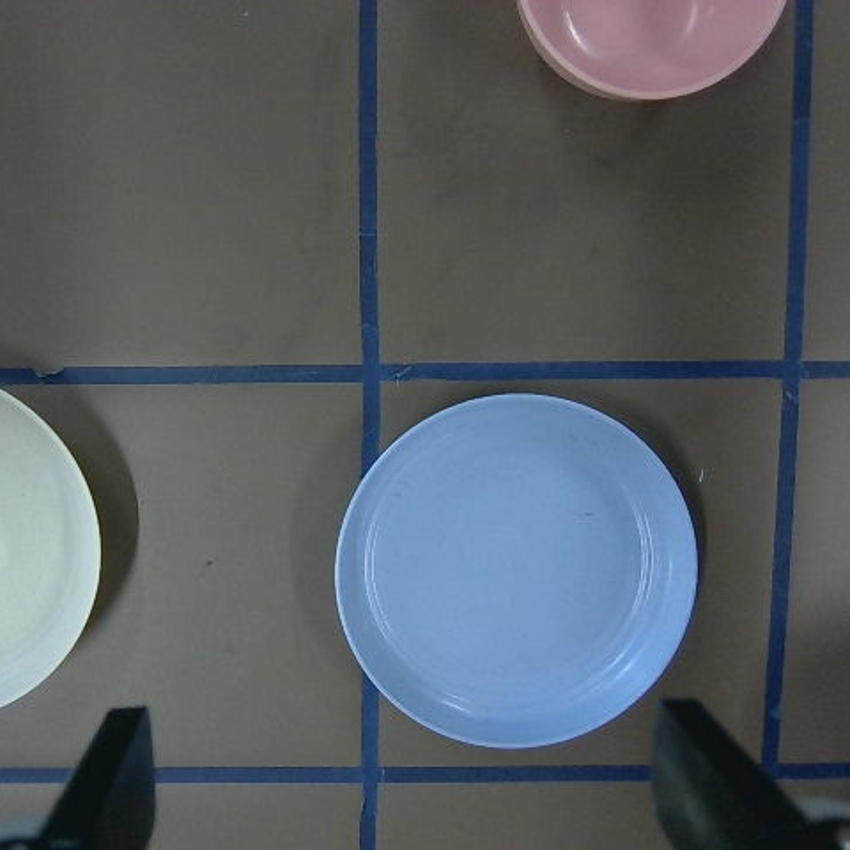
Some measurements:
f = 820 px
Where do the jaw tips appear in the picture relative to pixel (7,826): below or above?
above
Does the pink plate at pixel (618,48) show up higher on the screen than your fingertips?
yes
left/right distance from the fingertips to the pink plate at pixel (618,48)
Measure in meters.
right by 0.139
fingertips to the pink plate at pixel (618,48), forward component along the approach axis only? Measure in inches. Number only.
12.2
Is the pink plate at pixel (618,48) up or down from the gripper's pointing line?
up
